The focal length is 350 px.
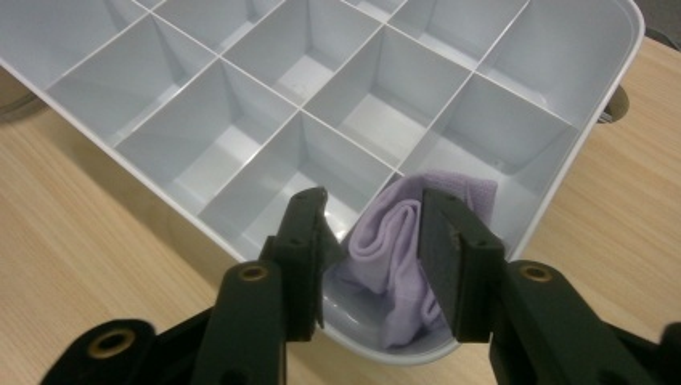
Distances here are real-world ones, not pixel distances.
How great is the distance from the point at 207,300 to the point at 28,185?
153 millimetres

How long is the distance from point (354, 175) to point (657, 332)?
193mm

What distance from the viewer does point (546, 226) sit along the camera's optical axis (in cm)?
22.0

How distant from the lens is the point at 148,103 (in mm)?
252

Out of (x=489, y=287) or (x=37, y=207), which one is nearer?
(x=489, y=287)

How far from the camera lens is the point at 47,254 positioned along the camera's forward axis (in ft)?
0.709

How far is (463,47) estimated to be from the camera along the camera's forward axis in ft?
0.870

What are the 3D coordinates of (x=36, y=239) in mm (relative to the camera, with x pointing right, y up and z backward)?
(-193, -30, -220)

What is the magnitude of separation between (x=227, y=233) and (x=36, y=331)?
12.3 cm

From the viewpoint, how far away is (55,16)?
0.228 meters

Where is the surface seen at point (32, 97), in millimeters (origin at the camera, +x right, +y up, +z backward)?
(-232, 72, -262)

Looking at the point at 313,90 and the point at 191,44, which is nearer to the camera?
the point at 191,44

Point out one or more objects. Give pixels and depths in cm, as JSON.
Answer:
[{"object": "lilac cloth", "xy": [402, 265], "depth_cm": 14.2}]

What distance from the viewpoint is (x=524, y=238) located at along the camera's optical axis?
0.437 feet

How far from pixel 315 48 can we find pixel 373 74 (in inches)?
2.29

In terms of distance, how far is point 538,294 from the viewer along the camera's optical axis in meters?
0.061

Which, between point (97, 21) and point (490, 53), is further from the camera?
point (97, 21)

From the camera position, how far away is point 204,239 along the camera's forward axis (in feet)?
0.717
